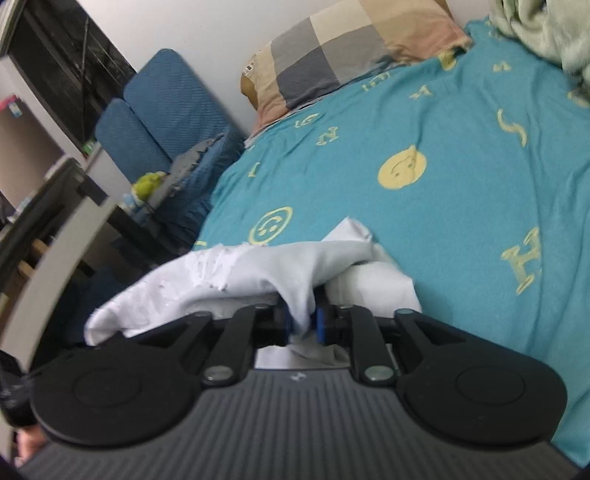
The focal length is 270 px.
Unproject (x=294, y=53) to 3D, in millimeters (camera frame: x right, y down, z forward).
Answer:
(-15, -549, 735)

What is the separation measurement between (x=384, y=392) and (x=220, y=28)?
4.132 ft

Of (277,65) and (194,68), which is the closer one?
(277,65)

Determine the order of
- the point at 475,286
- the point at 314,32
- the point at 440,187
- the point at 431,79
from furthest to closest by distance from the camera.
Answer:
the point at 314,32
the point at 431,79
the point at 440,187
the point at 475,286

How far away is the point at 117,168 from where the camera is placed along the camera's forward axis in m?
1.424

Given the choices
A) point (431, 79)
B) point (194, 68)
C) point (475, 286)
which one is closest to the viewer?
point (475, 286)

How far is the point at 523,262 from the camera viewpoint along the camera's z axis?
6.41 inches

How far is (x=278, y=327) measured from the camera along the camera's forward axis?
3.65 inches

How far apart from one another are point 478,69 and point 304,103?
0.469 meters

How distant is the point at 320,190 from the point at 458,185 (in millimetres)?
199

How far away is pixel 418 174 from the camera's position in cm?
30.1

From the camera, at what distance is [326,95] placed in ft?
2.180

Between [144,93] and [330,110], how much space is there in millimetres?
1011

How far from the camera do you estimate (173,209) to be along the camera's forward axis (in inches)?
38.10

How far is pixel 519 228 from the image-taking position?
0.184m

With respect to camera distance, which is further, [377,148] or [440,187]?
[377,148]

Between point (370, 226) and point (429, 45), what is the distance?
1.926 ft

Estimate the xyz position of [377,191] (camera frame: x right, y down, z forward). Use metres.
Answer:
(0.094, -0.045, 0.321)

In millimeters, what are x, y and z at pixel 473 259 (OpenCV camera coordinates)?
(147, 25, 197)

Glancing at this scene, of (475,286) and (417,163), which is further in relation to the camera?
(417,163)

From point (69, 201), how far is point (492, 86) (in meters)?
1.048

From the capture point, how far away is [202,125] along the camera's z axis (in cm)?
115.7

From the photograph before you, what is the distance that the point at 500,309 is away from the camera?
0.155 meters
